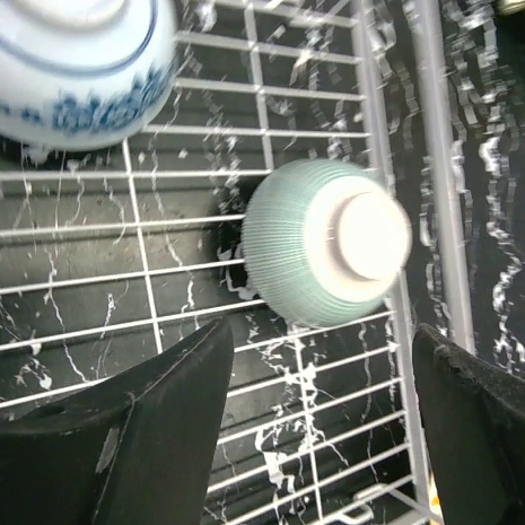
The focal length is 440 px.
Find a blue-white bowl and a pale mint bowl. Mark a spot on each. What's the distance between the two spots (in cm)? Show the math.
Blue-white bowl: pixel (71, 73), depth: about 18.1 cm
Pale mint bowl: pixel (313, 270), depth: about 24.6 cm
Difference in the image plane: about 12.8 cm
Depth difference = 24.6 - 18.1 = 6.5 cm
Total distance = sqrt(difference in the image plane^2 + depth difference^2) = sqrt(12.8^2 + 6.5^2) = 14.4 cm
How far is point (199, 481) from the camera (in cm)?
11.2
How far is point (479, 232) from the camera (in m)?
0.45
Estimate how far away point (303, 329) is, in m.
0.34
